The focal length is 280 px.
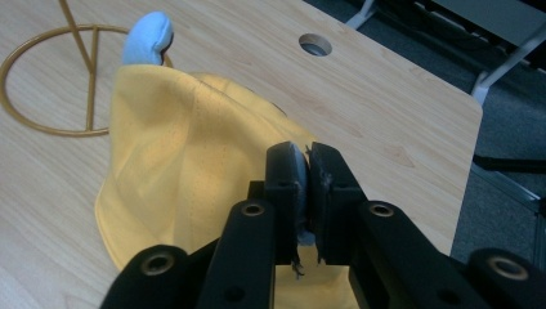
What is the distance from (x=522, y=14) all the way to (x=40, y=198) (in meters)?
1.867

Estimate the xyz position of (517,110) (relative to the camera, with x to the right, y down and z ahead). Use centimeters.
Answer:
(126.9, -22.9, 144.2)

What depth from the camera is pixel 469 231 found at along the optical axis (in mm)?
1002

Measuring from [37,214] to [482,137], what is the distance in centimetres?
156.9

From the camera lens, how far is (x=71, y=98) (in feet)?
0.904

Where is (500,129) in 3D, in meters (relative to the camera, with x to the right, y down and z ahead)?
(1.094, -0.119, 1.333)

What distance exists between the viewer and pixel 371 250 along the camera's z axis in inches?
2.48

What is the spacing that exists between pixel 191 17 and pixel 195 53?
7.1 centimetres

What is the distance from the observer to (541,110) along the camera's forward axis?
4.876 ft

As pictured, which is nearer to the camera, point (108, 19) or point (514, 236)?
point (108, 19)

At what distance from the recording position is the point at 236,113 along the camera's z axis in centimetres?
13.3

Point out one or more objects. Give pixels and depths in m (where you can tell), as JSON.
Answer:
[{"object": "hat", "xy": [187, 168]}, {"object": "stand", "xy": [58, 71], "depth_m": 0.289}]

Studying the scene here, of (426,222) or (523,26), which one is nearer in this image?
(426,222)

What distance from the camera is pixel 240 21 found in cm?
39.3

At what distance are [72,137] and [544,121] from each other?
6.495ft

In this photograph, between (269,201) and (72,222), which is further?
(72,222)

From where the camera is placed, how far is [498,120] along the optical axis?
4.484 feet

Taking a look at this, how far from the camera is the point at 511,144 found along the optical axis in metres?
1.292
